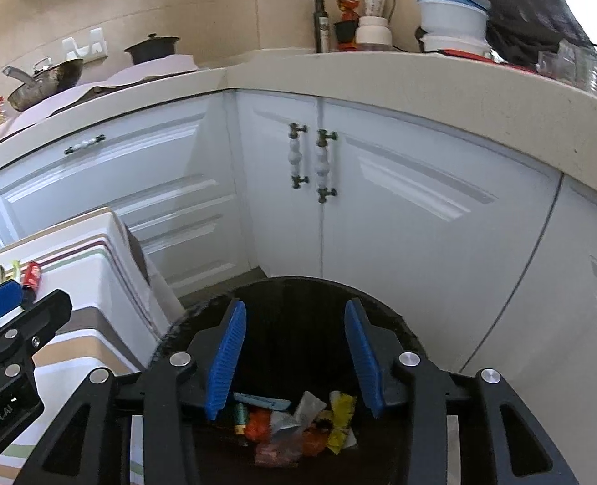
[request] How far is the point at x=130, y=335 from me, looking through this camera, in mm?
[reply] Around 258 mm.
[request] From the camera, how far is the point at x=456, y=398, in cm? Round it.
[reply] Around 6 cm.
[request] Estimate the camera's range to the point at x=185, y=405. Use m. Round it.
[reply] Around 0.06 m.
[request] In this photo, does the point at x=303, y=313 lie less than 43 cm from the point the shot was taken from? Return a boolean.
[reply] True
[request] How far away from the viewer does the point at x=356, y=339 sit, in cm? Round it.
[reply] Around 10 cm.
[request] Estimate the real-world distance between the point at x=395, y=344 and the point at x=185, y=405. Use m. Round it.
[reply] Around 0.07 m.
